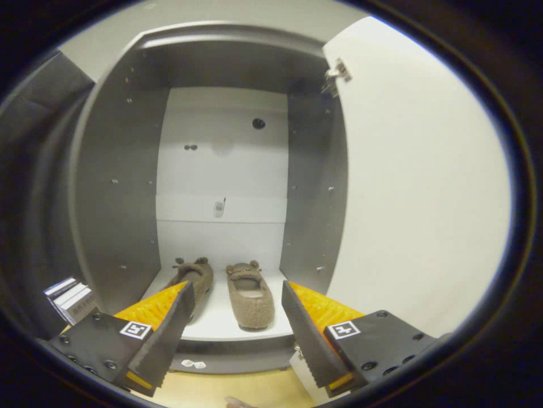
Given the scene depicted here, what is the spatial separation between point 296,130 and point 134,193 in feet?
1.349

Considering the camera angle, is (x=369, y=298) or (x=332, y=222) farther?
(x=332, y=222)

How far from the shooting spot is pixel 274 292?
38.7 cm

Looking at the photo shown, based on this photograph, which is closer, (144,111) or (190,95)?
(144,111)

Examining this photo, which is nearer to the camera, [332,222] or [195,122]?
[332,222]

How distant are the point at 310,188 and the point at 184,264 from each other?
0.316m

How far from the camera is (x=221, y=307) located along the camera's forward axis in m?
0.299

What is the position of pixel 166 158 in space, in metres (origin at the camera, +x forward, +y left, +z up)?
(0.414, 0.269, 0.139)

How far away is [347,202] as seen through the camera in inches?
9.93

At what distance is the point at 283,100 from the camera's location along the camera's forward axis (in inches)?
19.23

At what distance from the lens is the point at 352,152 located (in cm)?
24.1

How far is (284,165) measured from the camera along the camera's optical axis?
19.75 inches

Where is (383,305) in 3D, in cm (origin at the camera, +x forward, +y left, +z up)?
(15.2, -13.6, -12.8)

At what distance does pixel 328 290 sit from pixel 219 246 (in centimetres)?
31.8

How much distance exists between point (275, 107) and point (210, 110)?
0.620 ft

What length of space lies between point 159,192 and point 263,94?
444 mm

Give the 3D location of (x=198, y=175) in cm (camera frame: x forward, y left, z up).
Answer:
(44.4, 18.5, 8.6)

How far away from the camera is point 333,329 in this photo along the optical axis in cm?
6.8

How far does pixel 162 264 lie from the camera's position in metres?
0.431

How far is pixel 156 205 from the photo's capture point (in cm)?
41.4

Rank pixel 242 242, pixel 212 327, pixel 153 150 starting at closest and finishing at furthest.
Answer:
pixel 212 327 → pixel 153 150 → pixel 242 242

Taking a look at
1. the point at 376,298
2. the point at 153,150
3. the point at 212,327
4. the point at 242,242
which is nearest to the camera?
the point at 376,298

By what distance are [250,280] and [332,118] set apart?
37.9 centimetres
